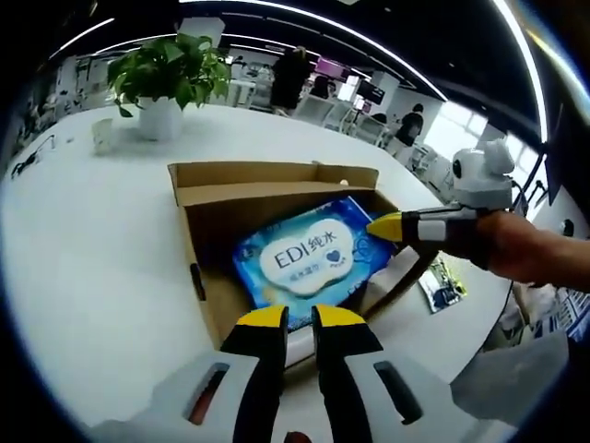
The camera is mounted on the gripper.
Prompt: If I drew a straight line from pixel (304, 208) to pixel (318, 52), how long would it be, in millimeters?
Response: 6910 mm

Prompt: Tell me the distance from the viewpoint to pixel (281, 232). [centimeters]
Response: 22.1 cm

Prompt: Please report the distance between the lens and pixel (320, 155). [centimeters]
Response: 61.6 cm

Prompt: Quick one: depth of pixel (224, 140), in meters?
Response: 0.491 m

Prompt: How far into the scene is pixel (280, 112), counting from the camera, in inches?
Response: 79.5 in

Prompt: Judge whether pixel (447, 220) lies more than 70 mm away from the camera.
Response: yes

